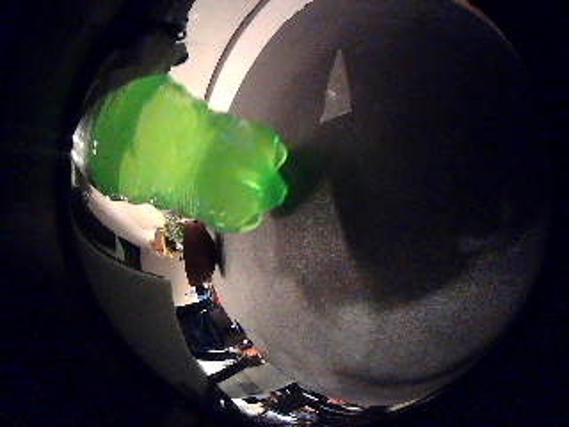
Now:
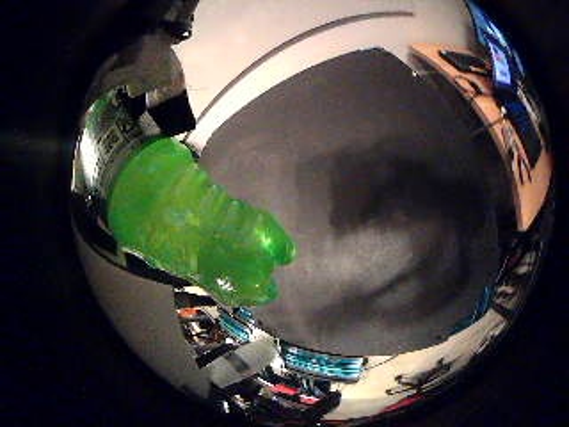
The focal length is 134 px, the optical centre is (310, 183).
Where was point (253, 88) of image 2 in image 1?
[220, 104]
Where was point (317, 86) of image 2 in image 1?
[256, 65]
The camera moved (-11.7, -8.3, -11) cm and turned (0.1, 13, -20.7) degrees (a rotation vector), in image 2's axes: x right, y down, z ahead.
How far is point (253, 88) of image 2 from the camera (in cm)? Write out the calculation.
In image 1: (220, 104)
Lens distortion: too large to triangulate
Estimated depth ≈ 57.2 cm
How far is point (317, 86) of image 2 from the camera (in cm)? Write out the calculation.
In image 1: (256, 65)
Lens distortion: too large to triangulate
Estimated depth ≈ 39.2 cm
